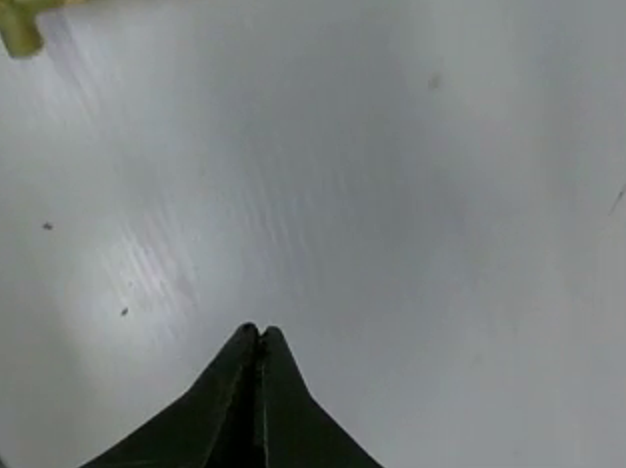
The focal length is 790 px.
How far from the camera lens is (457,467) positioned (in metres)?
0.31

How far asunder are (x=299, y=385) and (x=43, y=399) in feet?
0.68

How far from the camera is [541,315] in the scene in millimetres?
271

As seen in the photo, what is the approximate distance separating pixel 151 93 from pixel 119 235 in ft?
0.17

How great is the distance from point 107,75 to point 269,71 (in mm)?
46

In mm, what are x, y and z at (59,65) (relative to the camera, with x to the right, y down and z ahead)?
(-73, -48, 222)

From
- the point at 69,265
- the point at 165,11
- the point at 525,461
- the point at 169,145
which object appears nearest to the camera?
the point at 165,11

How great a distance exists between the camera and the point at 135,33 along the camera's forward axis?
0.22 m

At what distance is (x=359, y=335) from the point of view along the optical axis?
27.4 cm

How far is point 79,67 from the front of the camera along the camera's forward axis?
0.22 meters

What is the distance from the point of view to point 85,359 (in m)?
0.28

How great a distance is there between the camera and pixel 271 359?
0.12 metres

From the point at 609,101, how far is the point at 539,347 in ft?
0.30

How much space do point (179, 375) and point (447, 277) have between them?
0.336ft

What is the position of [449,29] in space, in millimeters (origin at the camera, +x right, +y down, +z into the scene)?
(37, -56, 218)

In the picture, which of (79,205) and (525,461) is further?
(525,461)

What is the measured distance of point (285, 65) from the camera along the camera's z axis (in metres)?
0.22

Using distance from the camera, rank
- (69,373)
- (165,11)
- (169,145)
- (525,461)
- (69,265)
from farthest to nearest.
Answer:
(525,461), (69,373), (69,265), (169,145), (165,11)

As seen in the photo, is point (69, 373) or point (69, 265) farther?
point (69, 373)

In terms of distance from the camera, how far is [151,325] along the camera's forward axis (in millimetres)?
271

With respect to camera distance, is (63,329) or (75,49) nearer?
(75,49)

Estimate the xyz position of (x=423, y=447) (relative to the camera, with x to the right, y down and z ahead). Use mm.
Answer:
(42, 83, 304)

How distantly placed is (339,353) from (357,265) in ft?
0.12
